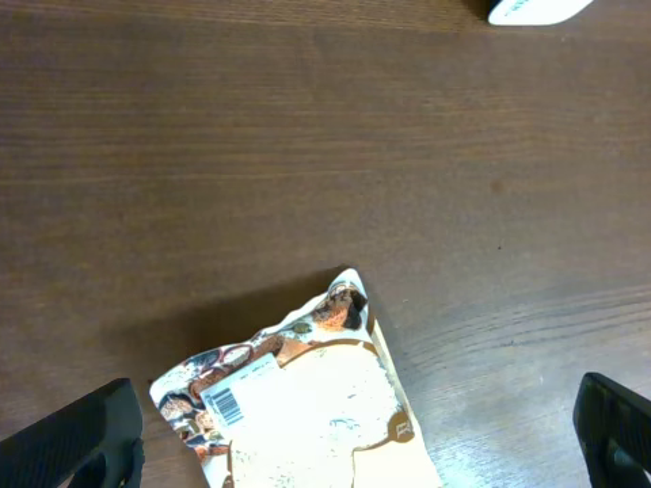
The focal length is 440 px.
What's the approach-axis offset to the small white barcode at (x=225, y=400) from the fingertips?
A: 22.5 cm
B: 13.0 cm
C: 38.9 cm
D: 67.3 cm
-> B
How far left/right must the TCP travel to sit in line with the small white barcode at (x=225, y=400)?
A: 8.3 cm right
B: 8.3 cm left
-> B
Project the fingertip-to-crinkled snack packet at (x=285, y=405) vector onto the approach axis: how long is it?
A: 2.9 cm
B: 8.4 cm
C: 5.0 cm
D: 14.2 cm
-> D
What left-right and up-down translation of the end effector aligns it with the crinkled snack packet at (x=285, y=405), leaving depth alone?
A: 5.0 cm left; 15.0 cm up
B: 5.0 cm right; 15.0 cm up
C: 5.0 cm left; 15.0 cm down
D: 5.0 cm right; 15.0 cm down
-> C
